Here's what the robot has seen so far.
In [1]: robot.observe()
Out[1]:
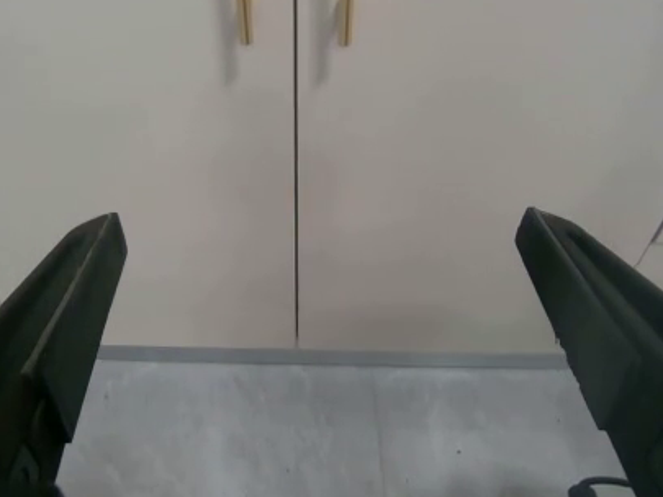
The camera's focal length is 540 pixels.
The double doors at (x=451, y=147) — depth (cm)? 53.4 centimetres.
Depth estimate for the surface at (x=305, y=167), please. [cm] 53.9 centimetres.
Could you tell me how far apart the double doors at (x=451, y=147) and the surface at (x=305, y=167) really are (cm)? 14.4 centimetres.
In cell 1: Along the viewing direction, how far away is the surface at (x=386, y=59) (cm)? 46.7 centimetres.
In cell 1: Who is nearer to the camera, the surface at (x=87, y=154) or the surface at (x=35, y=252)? The surface at (x=87, y=154).
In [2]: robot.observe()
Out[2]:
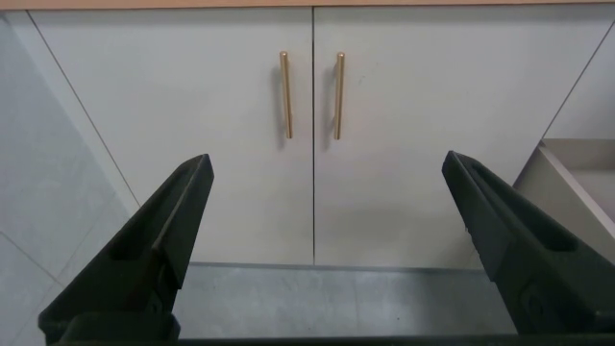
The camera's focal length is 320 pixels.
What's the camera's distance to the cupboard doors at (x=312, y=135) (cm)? 54.6 centimetres.
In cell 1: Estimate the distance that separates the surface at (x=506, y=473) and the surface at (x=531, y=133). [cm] 46.5 centimetres.
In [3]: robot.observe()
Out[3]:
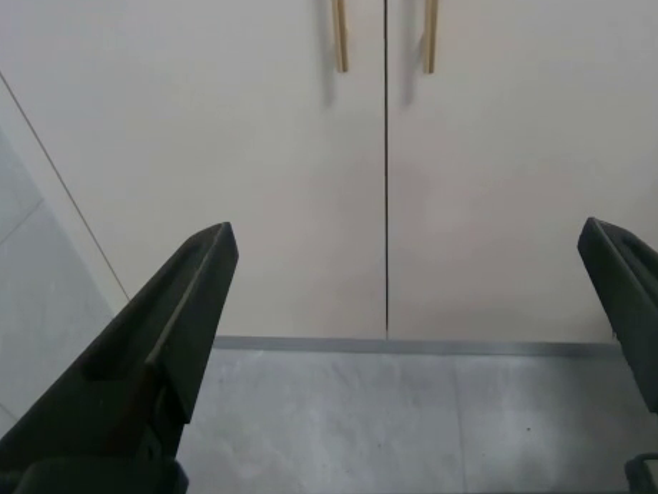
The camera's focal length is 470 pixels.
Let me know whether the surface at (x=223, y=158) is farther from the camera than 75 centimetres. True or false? False.
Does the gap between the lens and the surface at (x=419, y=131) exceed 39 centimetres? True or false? True.
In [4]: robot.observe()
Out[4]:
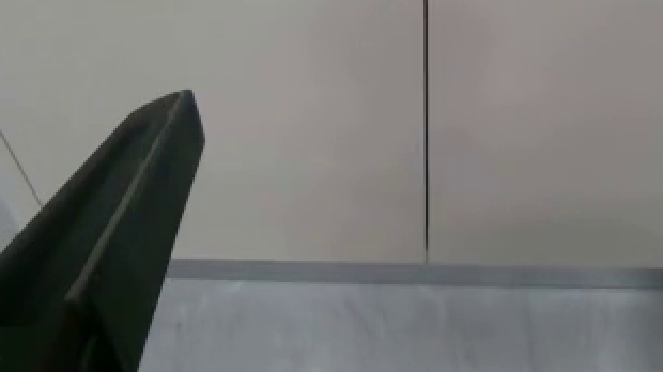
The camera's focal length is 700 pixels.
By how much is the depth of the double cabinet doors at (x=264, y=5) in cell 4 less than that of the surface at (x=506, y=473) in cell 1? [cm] 20.5 centimetres.
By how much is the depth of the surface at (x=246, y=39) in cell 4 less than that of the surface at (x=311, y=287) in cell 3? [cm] 11.5 centimetres.
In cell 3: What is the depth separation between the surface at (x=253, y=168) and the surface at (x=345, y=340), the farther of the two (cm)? 28.9 centimetres.
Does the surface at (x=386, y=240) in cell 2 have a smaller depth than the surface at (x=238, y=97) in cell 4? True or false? False.
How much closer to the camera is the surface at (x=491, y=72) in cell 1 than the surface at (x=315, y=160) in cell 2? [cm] 10.6 centimetres.
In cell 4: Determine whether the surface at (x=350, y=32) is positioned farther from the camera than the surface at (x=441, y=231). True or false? False.
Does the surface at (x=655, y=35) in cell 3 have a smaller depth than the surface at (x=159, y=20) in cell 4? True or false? True.
